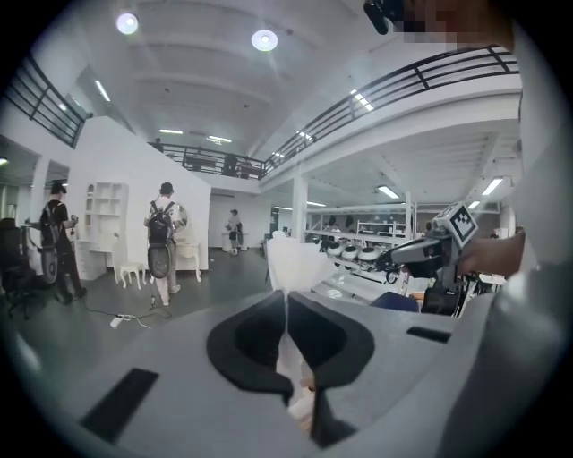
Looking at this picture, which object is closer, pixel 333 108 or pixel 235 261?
pixel 333 108

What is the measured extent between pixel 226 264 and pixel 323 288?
269.4cm

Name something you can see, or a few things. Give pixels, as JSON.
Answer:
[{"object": "tissue", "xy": [295, 264]}]

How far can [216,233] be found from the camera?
16.549 feet

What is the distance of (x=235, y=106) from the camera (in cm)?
395.5

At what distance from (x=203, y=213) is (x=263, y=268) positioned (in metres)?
2.08

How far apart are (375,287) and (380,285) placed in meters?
0.12

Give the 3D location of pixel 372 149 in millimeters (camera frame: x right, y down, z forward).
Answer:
(1217, -1106, 1569)

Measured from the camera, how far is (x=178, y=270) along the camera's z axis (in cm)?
262.2

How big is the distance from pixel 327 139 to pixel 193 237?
10.856ft

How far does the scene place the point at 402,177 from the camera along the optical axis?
2698mm

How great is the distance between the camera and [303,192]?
9.579 feet

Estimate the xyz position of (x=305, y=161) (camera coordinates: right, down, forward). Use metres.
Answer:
(0.418, -1.411, 2.686)

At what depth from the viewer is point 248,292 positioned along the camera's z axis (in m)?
2.23

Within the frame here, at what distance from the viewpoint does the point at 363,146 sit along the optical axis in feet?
5.21

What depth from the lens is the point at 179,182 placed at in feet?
7.76

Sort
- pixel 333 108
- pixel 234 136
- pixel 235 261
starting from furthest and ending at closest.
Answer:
1. pixel 234 136
2. pixel 235 261
3. pixel 333 108

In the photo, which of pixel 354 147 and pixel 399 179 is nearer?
pixel 354 147
